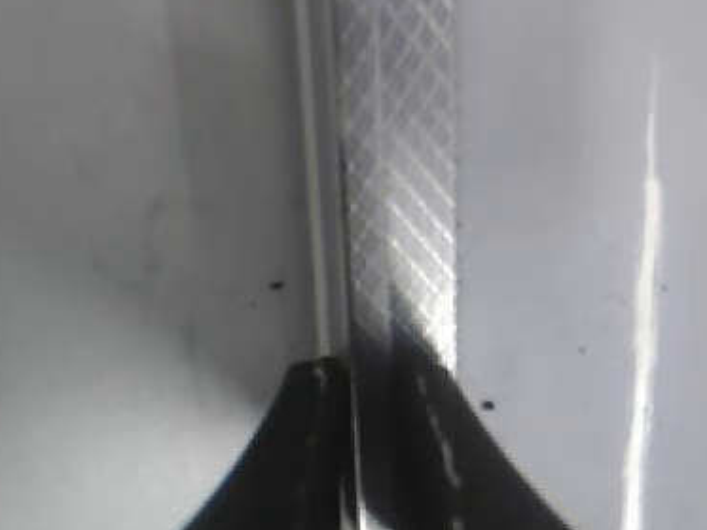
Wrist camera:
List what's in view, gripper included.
Dark gripper jaws, crosshatched metallic strip, grey panels, small dark specks, bright streak
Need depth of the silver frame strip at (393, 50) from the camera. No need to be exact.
0.10 meters.
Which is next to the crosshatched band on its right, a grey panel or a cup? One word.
Panel
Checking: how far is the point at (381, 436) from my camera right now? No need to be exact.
0.12 meters.
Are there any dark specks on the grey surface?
Yes, a few
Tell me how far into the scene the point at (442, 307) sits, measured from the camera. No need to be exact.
0.11 meters.
